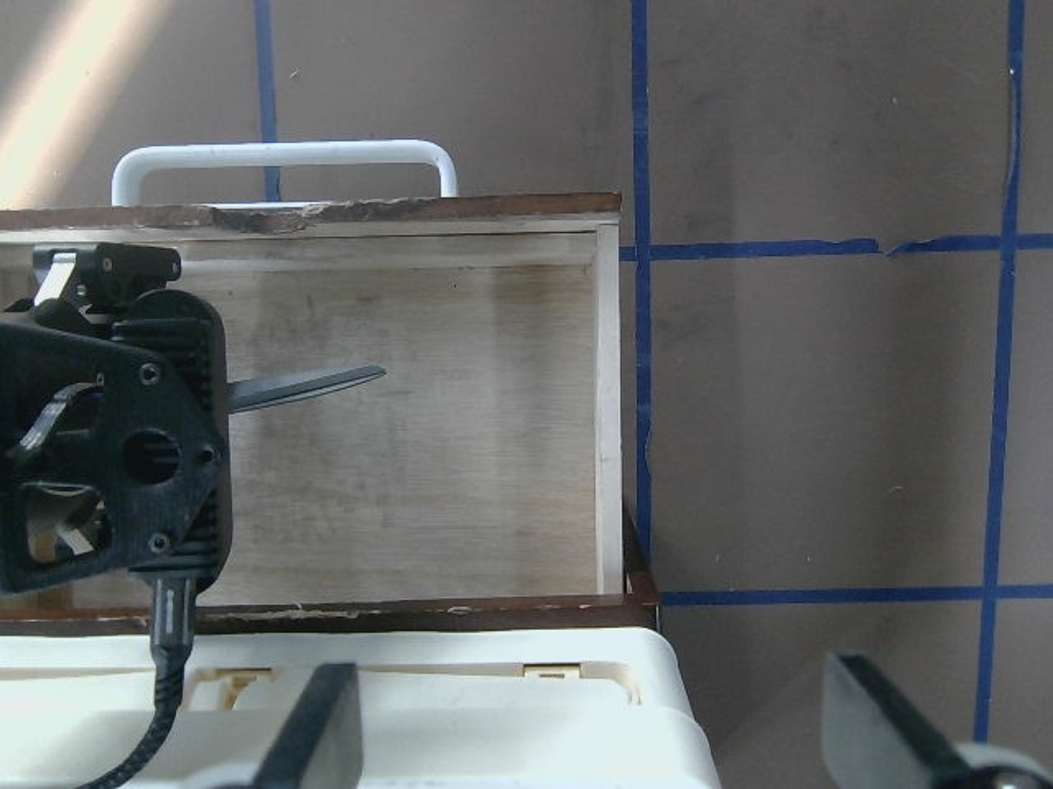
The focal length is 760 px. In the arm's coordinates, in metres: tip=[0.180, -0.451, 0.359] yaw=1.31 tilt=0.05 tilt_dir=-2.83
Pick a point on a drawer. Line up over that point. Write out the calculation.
Drawer: at (606, 411)
Spot straight below the gripper: (568, 477)
Error right in the image ≈ 0.017 m
Error up in the image ≈ 0.038 m
Image right, in the arm's axes = (cos(yaw), sin(yaw)) = (cos(1.31), sin(1.31)) = (0.258, 0.966)
Image up, in the arm's axes = (-sin(yaw), cos(yaw)) = (-0.966, 0.258)
Move = error right * image right + error up * image up = 0.017 * (0.258, 0.966) + 0.038 * (-0.966, 0.258) = (-0.032, 0.026) m
Goal = tip + move = (0.180, -0.451) + (-0.032, 0.026) = (0.148, -0.425) m
Length of the move = sqrt((-0.032)^2 + 0.026^2) = 0.041 m
Lined up to begin with (within 0.02 m)? 0.041 >= 0.02, so no
